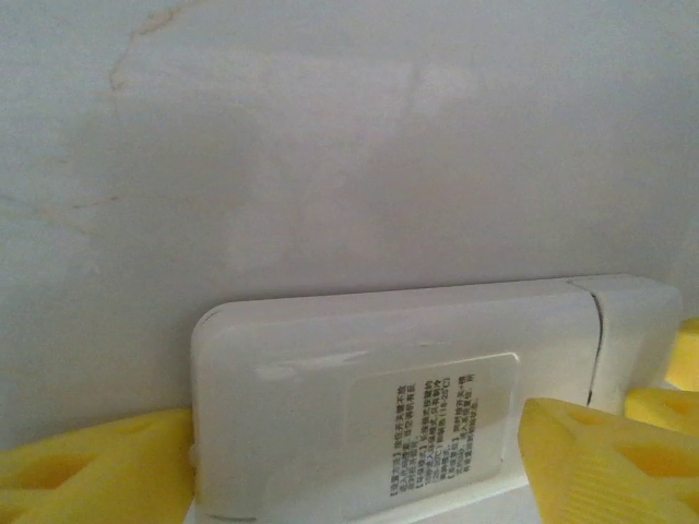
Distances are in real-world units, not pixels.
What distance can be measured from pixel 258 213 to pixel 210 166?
12mm

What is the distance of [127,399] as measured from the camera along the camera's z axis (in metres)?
0.083

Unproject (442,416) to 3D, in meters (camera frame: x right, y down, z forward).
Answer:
(0.020, 0.033, 0.091)

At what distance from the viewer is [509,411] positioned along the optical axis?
9.8 centimetres

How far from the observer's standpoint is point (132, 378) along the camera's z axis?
82mm

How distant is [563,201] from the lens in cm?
11.3

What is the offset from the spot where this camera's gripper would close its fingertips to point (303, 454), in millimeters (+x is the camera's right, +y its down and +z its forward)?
(-10, 1, -14)

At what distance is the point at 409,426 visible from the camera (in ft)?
0.288

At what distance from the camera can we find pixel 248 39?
0.077 metres

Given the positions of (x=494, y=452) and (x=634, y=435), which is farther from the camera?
(x=494, y=452)

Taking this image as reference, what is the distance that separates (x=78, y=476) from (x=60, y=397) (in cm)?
2.2

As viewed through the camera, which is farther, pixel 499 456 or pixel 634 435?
pixel 499 456

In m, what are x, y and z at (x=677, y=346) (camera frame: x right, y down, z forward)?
(0.096, 0.025, 0.125)

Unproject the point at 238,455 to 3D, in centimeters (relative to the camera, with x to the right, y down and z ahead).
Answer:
(-2.0, 3.4, 7.5)

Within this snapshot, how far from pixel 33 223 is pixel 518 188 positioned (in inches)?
4.02

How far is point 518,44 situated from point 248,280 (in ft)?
0.265

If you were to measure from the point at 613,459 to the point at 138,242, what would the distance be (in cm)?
8.6

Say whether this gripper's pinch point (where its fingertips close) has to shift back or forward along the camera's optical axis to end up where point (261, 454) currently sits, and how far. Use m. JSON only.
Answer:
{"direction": "back", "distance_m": 0.017}

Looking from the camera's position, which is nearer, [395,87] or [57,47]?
[57,47]

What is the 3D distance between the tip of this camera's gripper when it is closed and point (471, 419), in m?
0.025

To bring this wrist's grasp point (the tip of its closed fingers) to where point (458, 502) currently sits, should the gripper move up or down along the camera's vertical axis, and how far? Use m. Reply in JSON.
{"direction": "down", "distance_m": 0.021}

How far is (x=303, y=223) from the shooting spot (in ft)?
0.290

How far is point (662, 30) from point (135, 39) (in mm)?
128

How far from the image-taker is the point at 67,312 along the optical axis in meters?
0.076

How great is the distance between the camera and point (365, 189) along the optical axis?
92 mm
